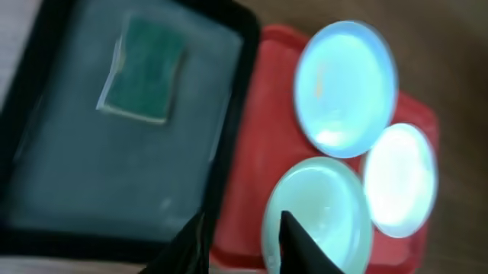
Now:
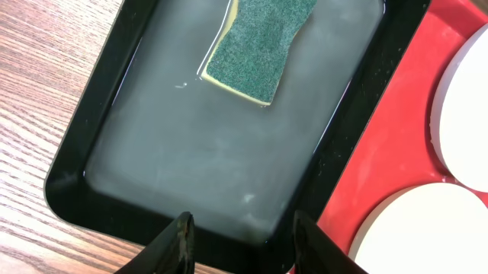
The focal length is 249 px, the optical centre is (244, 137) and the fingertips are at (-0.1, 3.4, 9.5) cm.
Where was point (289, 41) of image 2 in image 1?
[169, 73]
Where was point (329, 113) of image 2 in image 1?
[216, 122]
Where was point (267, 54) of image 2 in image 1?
[153, 84]
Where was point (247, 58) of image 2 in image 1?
[137, 89]
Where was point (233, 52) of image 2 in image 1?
[125, 86]
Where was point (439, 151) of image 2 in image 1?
[305, 127]
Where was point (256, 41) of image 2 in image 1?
[142, 77]
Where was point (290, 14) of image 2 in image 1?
[164, 55]
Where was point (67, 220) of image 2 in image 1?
out of view
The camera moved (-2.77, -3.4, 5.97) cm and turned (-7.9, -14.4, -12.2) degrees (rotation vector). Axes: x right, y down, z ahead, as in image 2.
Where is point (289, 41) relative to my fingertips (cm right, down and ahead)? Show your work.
Same point in image 1: (169, 73)
Lens distortion: small
With the camera's turn undone = (169, 73) rotated by (7.9, 14.4, 12.2) degrees = (250, 30)
Disparity in x = 250 - 289 = -39 px
Pixels from centre = 250 - 244 = 6 px
Depth = (focal length × move right - pixels from centre × move ahead) / disparity = (249 × (-2.77) - 6 × 5.97) / (-39) = (-689.73 - 35.82) / (-39) = -725.55 / (-39) = 18.6 cm
Right of the camera = (x - centre x) × depth / focal length = (289 - 244) × 18.6 / 249 = 3.4 cm
Down from the camera = (y - centre y) × depth / focal length = (41 - 137) × 18.6 / 249 = -7.2 cm
Offset = (right, down, depth) - fingertips = (3.4, -7.2, 18.6) - (-0.1, 3.4, 9.5) = (3.5, -10.6, 9.1) cm
Between the fingers? no
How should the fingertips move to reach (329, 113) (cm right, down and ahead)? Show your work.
Same point in image 1: (216, 122)
Lens distortion: small
With the camera's turn undone = (216, 122) rotated by (7.9, 14.4, 12.2) degrees = (286, 88)
Disparity in x = 286 - 329 = -43 px
Pixels from centre = 286 - 244 = 42 px
Depth = (focal length × move right - pixels from centre × move ahead) / disparity = (249 × (-2.77) - 42 × 5.97) / (-43) = (-689.73 - 250.74) / (-43) = -940.47 / (-43) = 21.9 cm
Right of the camera = (x - centre x) × depth / focal length = (329 - 244) × 21.9 / 249 = 7.5 cm
Down from the camera = (y - centre y) × depth / focal length = (113 - 137) × 21.9 / 249 = -2.1 cm
Offset = (right, down, depth) - fingertips = (7.5, -2.1, 21.9) - (-0.1, 3.4, 9.5) = (7.6, -5.5, 12.4) cm
Between the fingers? no
